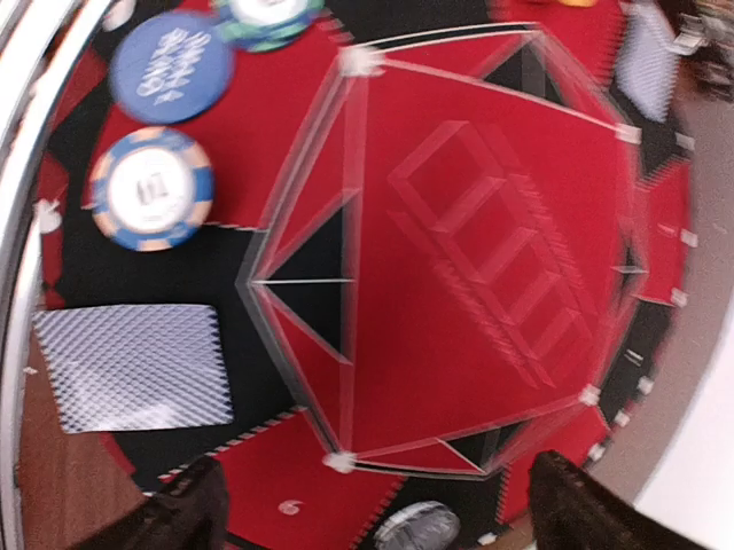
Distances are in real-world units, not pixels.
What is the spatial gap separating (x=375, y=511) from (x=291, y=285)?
0.525 ft

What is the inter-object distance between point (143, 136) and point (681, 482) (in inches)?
26.98

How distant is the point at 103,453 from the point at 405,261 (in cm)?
18.3

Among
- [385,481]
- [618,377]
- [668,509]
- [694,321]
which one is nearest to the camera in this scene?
[385,481]

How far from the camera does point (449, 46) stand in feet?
0.55

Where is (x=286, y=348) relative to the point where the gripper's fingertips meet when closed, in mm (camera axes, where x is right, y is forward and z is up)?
(-41, 81, 20)

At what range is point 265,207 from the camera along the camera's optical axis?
15.6 cm

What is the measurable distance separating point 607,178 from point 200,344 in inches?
10.39

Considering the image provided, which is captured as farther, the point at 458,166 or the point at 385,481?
the point at 385,481

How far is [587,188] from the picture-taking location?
0.729 ft

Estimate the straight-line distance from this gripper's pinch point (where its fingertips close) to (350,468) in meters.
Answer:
0.12

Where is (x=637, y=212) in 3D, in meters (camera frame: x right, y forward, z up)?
(0.203, 0.249, 0.045)

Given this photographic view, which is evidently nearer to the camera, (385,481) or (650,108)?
(385,481)

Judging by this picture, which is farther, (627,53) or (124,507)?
(627,53)

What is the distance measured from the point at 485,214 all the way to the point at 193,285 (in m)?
0.15

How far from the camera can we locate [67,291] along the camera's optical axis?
0.428ft

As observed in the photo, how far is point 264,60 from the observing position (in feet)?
0.47

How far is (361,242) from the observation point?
0.17 m

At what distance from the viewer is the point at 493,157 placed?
0.626ft

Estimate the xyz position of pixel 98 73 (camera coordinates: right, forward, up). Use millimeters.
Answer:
(-111, 116, 80)

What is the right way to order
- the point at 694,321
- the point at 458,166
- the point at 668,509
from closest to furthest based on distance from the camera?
the point at 458,166, the point at 694,321, the point at 668,509

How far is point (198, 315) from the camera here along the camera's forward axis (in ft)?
0.51

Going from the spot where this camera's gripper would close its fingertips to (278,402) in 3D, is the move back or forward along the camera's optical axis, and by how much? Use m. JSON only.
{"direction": "forward", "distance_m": 0.085}

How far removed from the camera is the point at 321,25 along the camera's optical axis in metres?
0.15

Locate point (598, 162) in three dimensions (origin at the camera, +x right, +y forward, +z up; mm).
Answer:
(149, 222, 73)

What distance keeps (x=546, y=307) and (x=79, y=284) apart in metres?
0.25

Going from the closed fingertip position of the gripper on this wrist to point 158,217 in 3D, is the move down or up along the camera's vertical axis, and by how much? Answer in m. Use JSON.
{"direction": "up", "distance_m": 0.072}
